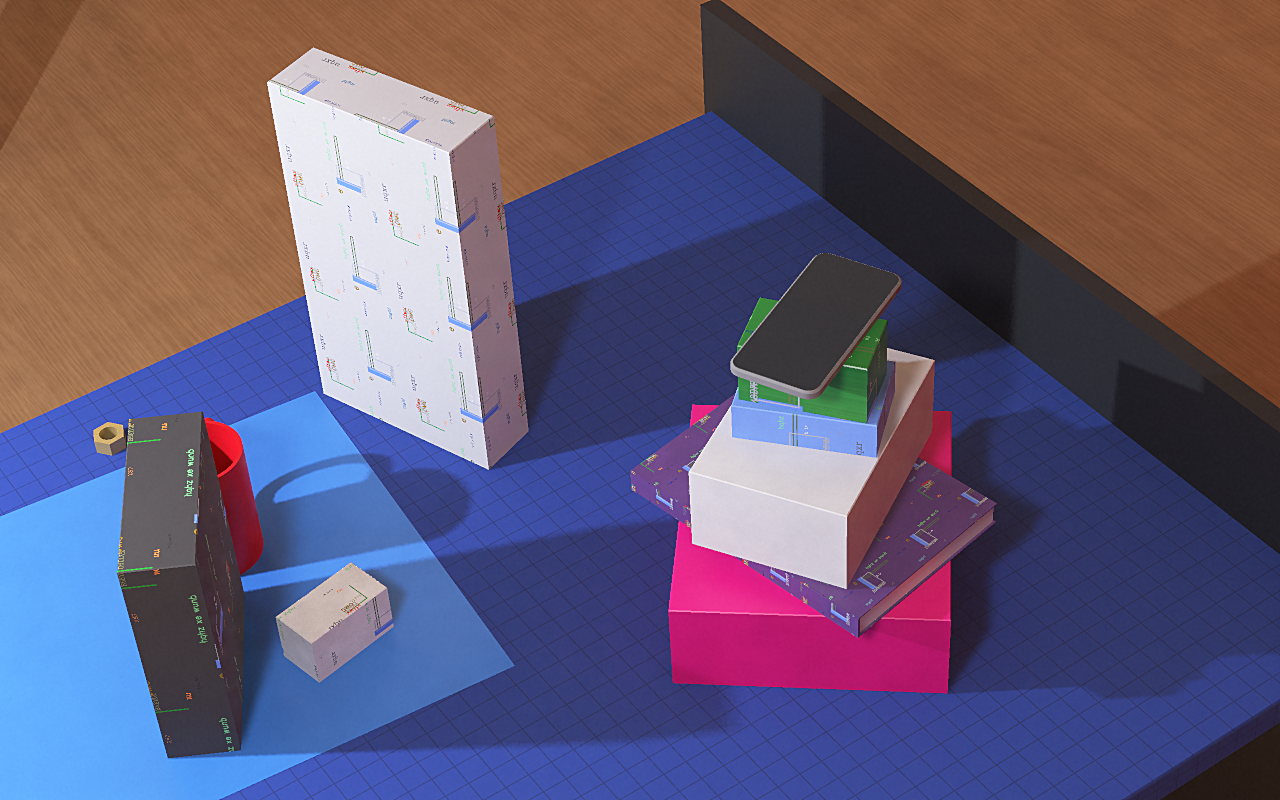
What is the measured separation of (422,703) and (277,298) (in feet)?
4.72

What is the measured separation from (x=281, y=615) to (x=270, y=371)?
0.35m

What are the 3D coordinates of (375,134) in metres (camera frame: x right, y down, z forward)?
(-0.206, -0.206, 1.944)

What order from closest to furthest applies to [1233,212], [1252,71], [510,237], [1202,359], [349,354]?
[1202,359]
[349,354]
[510,237]
[1233,212]
[1252,71]

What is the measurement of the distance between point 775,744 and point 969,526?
0.22 m

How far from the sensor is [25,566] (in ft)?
6.79

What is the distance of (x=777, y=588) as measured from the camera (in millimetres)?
1895

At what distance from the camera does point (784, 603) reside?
188.3 centimetres

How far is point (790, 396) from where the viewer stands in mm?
1841

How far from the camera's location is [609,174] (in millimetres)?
2429

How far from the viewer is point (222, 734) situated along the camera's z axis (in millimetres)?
1896

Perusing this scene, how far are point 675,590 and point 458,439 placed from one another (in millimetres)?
312

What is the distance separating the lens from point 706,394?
2.19 m

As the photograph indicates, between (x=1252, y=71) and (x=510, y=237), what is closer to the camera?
(x=510, y=237)

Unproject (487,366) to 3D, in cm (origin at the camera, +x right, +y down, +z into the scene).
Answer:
(-12.6, -2.8, 206.5)

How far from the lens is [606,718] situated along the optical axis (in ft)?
6.29

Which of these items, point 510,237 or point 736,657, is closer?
point 736,657

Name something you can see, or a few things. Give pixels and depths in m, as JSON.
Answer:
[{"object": "box", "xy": [335, 622], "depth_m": 1.941}]
